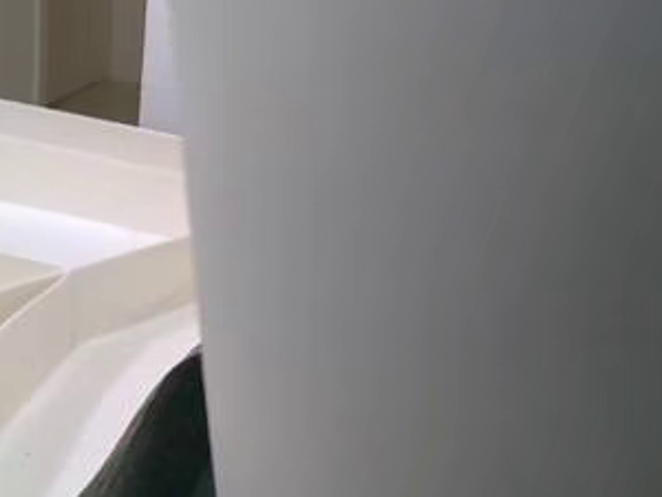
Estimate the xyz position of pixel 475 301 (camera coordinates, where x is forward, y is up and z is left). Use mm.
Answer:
(49, -3, -8)

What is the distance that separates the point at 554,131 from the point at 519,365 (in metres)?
0.013

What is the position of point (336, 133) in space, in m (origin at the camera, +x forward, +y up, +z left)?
(0.048, 0.006, 0.000)

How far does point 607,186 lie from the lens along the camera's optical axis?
45 millimetres

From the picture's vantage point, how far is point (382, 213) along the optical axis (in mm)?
49

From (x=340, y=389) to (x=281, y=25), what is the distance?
21 millimetres

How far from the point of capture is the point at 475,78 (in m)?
0.044

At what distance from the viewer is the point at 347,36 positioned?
0.150 feet

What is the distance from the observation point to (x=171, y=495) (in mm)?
65

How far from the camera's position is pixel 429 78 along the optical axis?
0.148 ft

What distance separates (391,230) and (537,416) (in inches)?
0.53

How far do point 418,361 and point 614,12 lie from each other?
22 millimetres

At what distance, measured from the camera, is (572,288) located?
0.047 m

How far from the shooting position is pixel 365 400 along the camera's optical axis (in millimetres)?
53

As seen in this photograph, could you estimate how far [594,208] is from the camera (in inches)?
1.78

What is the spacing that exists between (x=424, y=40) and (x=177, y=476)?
38mm

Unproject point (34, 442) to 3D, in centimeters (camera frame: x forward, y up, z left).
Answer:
(28.1, -5.9, 9.1)
